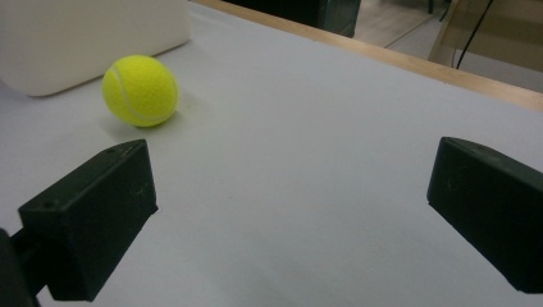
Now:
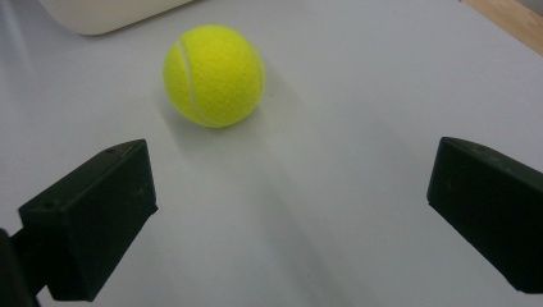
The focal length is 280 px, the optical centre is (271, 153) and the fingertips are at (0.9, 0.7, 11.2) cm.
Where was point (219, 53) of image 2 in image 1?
[140, 65]
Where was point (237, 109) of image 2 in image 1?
[159, 102]
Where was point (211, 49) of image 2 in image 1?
[134, 64]
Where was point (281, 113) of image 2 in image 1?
[198, 115]
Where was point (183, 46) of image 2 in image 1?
[114, 67]
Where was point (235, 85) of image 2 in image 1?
[153, 83]
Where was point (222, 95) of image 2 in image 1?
[145, 90]
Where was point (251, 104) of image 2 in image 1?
[170, 100]
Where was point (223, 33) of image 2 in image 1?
[142, 57]
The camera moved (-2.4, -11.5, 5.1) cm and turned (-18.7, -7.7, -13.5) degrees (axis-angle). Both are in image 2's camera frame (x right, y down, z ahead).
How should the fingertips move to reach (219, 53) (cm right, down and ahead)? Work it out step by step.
Same point in image 1: (140, 65)
Lens distortion: small
With the camera's turn undone = (140, 65) rotated by (18.7, 7.7, 13.5) degrees = (202, -73)
Shift in y = -73 − 53 = -126 px
Pixels from centre = -73 − 153 = -226 px
Depth = (focal length × move down − pixels from centre × move ahead) / shift = (280 × (-11.5) − (-226) × 5.1) / (-126) = (-3220 − (-1152.6)) / (-126) = -2067.4 / (-126) = 16.4 cm
Right of the camera = (x − centre x) × depth / focal length = (219 − 271) × 16.4 / 280 = -3.0 cm
Down from the camera = (y − centre y) × depth / focal length = (53 − 153) × 16.4 / 280 = -5.9 cm
Offset = (right, down, depth) − fingertips = (-3.0, -5.9, 16.4) − (0.9, 0.7, 11.2) = (-3.9, -6.6, 5.2) cm
Between the fingers? no
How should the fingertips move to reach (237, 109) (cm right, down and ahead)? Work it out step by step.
Same point in image 1: (159, 102)
Lens distortion: small
With the camera's turn undone = (159, 102) rotated by (18.7, 7.7, 13.5) degrees = (216, -21)
Shift in y = -21 − 109 = -130 px
Pixels from centre = -21 − 153 = -174 px
Depth = (focal length × move down − pixels from centre × move ahead) / shift = (280 × (-11.5) − (-174) × 5.1) / (-130) = (-3220 − (-887.4)) / (-130) = -2332.6 / (-130) = 17.9 cm
Right of the camera = (x − centre x) × depth / focal length = (237 − 271) × 17.9 / 280 = -2.2 cm
Down from the camera = (y − centre y) × depth / focal length = (109 − 153) × 17.9 / 280 = -2.8 cm
Offset = (right, down, depth) − fingertips = (-2.2, -2.8, 17.9) − (0.9, 0.7, 11.2) = (-3.1, -3.5, 6.7) cm
Between the fingers? no
